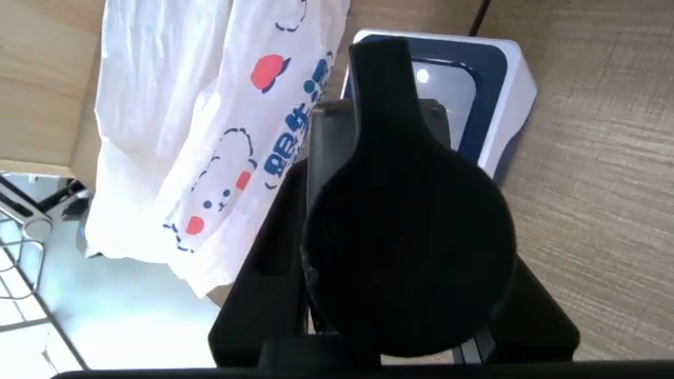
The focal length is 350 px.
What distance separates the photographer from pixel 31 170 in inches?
21.58

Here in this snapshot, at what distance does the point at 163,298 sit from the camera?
4.804ft

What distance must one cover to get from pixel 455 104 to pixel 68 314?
97.82 inches

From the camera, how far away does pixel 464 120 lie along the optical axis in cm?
15.9

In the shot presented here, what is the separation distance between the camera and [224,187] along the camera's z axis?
244 mm

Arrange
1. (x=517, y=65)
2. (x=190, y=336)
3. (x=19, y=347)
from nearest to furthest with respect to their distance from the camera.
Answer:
(x=517, y=65) → (x=190, y=336) → (x=19, y=347)

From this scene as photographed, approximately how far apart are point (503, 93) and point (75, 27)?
0.634 metres

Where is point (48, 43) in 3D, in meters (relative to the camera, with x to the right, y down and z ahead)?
(-0.425, -0.212, 0.507)

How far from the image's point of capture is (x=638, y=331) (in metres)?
0.160

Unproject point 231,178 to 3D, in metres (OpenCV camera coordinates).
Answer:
(-0.074, -0.006, 0.243)

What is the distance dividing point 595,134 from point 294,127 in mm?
185

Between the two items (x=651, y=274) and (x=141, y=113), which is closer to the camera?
(x=651, y=274)

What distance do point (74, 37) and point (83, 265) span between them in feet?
6.033

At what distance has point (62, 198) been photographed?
1.491 m

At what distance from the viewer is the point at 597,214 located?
0.174m

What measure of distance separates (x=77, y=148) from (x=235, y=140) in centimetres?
50.2

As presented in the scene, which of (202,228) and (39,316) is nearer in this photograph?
(202,228)

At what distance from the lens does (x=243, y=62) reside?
0.197 metres

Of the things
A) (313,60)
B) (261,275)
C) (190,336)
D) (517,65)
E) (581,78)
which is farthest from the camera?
(190,336)

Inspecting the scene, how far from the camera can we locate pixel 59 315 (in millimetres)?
2001

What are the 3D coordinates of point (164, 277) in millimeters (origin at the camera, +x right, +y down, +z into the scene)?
(-739, 390, 1481)

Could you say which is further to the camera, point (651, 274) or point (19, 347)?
point (19, 347)

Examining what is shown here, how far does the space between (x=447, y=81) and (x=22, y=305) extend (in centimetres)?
288.3
